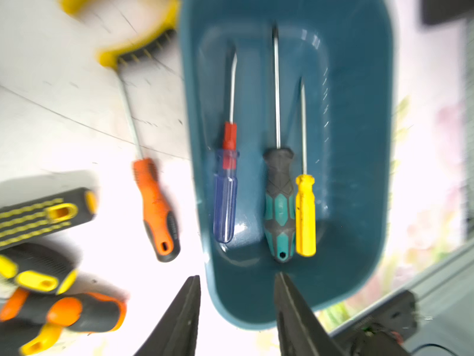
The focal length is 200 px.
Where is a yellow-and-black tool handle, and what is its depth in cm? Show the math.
Pixel: (3, 227)
Opposite edges: (20, 203), (29, 238)
Size in the image = √((29 - 20)² + (238 - 203)²) = 36 px
True size ≈ 2.3 cm
Depth = focal length · true size / size in the image = 200 · 2.3 / 36 = 12.8 cm
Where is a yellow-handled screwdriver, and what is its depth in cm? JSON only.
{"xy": [305, 223], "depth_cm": 19.2}
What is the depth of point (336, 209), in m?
0.22
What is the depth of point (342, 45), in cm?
18.2
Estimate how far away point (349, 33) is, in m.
0.17
